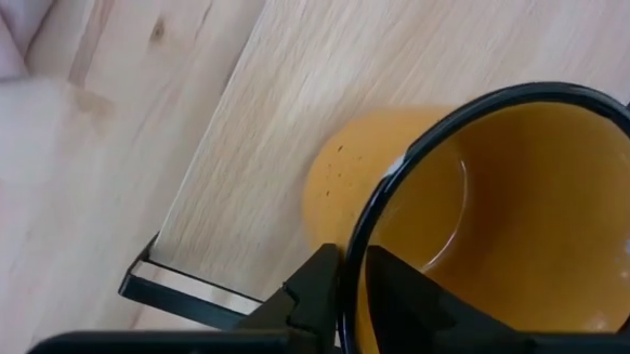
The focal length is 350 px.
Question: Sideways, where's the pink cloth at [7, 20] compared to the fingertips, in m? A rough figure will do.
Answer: Estimate: 0.23 m left.

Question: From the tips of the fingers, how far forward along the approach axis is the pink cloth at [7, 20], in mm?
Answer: The pink cloth at [7, 20]: 176 mm.

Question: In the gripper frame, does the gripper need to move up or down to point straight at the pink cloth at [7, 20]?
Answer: The gripper should go up.

